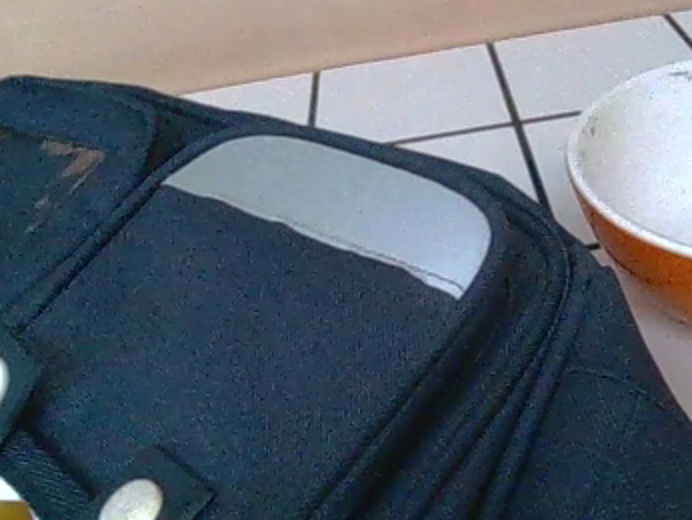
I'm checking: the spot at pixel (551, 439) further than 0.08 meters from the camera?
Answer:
Yes.
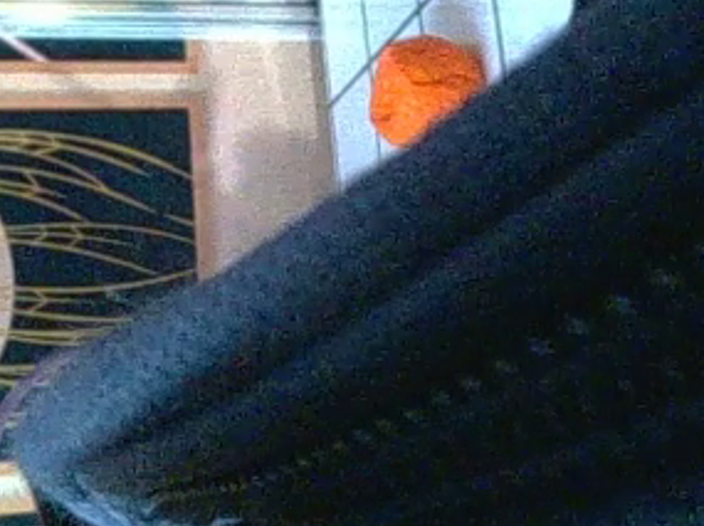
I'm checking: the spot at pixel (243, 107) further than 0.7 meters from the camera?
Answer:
Yes.
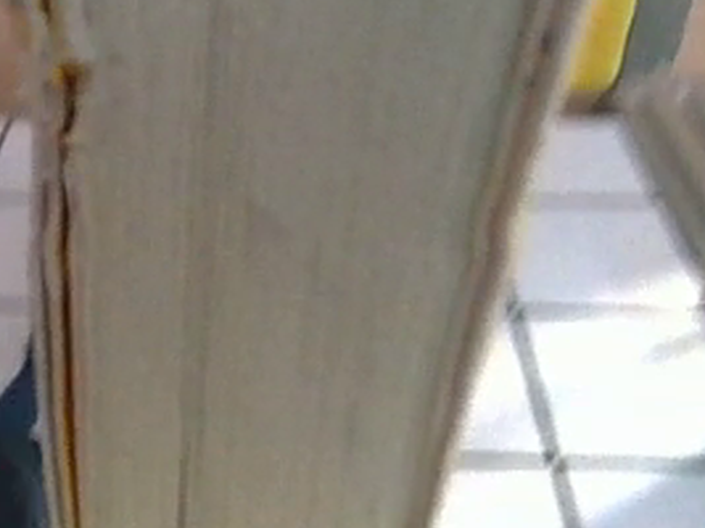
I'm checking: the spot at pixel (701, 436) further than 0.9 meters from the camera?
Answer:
No.
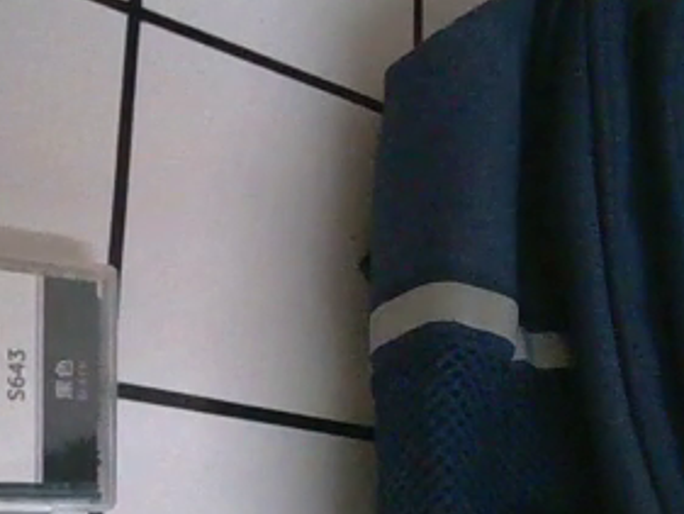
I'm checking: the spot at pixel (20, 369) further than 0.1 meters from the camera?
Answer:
Yes.
